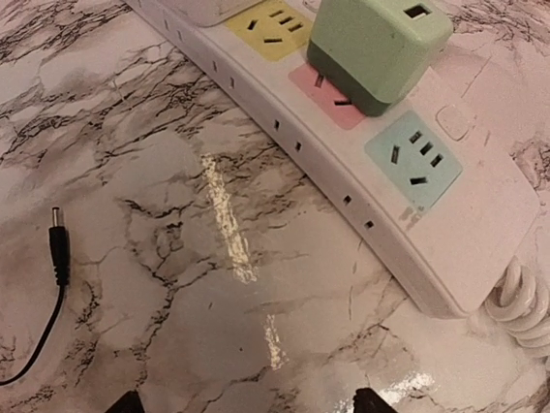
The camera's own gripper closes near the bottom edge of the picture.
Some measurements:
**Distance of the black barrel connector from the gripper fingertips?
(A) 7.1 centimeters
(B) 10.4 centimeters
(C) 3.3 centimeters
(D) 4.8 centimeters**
B

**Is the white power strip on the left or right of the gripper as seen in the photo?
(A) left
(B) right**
B

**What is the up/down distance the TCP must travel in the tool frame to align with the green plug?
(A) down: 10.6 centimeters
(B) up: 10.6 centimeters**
B

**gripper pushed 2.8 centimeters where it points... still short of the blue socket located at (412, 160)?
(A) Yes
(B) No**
A

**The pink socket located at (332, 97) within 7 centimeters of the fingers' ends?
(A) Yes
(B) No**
B

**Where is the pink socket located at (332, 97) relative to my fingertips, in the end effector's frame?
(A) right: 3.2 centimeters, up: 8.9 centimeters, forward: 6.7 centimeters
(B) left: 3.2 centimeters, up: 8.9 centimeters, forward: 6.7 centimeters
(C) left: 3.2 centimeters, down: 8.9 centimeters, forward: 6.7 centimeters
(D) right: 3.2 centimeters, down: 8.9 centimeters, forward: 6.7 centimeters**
A

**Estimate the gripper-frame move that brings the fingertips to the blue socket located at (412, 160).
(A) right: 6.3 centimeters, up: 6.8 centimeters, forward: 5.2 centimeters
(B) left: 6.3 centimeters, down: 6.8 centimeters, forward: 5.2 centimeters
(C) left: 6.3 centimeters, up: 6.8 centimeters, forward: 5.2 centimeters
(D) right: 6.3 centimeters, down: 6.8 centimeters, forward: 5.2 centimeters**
A

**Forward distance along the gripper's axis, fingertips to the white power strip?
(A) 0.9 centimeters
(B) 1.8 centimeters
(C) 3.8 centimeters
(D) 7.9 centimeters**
C

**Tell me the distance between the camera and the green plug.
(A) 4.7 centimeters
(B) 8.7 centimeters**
B

